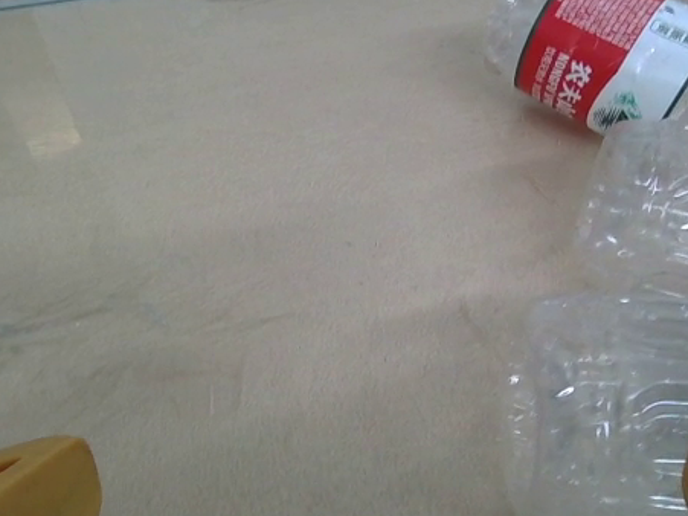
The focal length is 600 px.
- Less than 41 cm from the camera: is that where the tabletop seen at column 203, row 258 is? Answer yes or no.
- yes
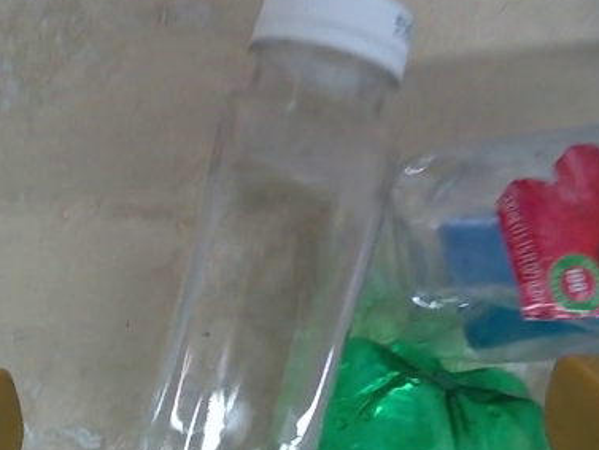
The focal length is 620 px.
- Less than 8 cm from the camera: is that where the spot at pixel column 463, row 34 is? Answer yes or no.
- no
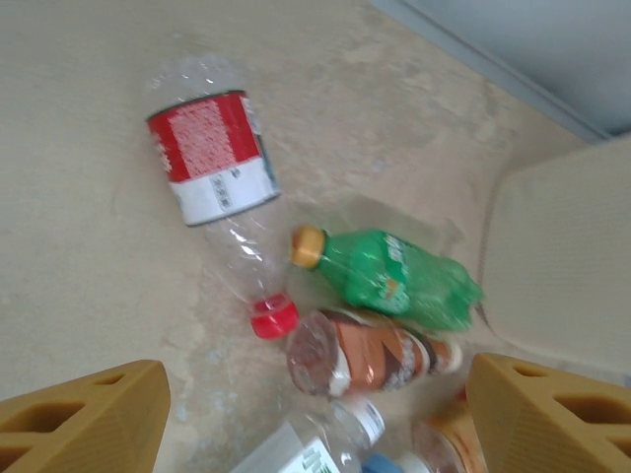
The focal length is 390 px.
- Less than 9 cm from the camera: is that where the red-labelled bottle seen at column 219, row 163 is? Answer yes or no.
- no
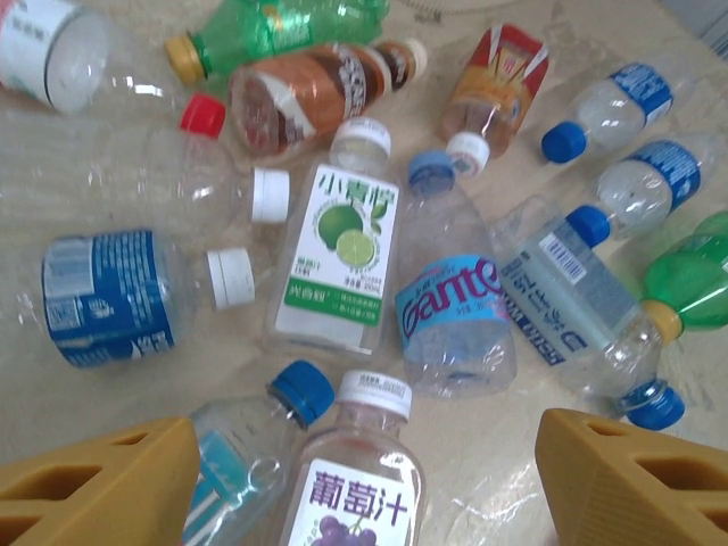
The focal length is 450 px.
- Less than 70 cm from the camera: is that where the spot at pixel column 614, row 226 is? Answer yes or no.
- yes
